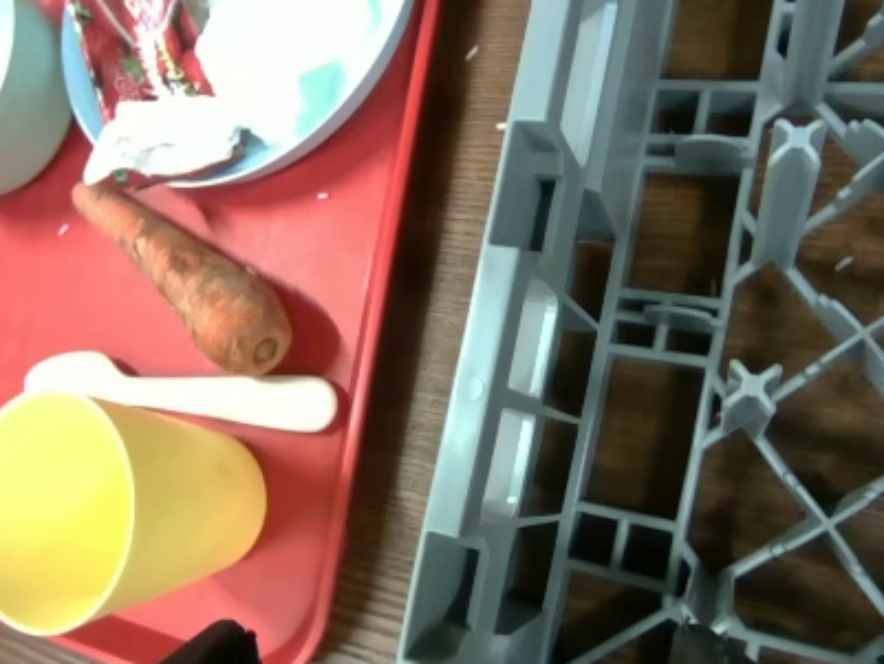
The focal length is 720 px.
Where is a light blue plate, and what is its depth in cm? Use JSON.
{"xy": [336, 89], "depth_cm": 28.5}
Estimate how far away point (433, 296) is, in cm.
27.7
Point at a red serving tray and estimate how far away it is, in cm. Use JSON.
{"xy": [12, 290], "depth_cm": 35.7}
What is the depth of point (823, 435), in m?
0.225
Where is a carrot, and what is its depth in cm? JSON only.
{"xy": [223, 298], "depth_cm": 26.8}
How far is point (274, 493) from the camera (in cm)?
28.9
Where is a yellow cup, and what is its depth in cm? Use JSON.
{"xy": [109, 493], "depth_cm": 28.4}
